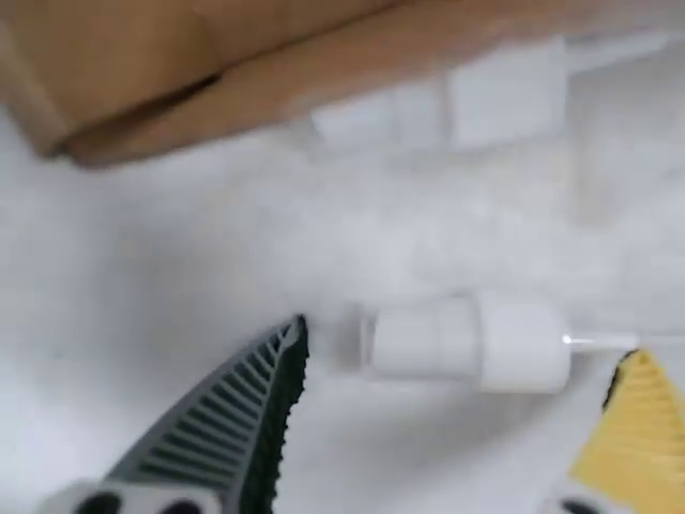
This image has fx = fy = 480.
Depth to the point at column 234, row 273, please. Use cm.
Approximately 12.1 centimeters.
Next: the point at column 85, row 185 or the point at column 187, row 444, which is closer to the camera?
The point at column 187, row 444.
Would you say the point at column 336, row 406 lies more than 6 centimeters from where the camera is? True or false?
True.
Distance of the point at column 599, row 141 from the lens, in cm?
Approximately 10.6 centimeters.
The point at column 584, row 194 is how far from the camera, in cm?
Approximately 11.0 centimeters.
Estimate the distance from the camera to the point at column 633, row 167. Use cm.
Approximately 10.7 centimeters.
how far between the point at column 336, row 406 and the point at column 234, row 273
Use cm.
Approximately 4.9 centimeters.
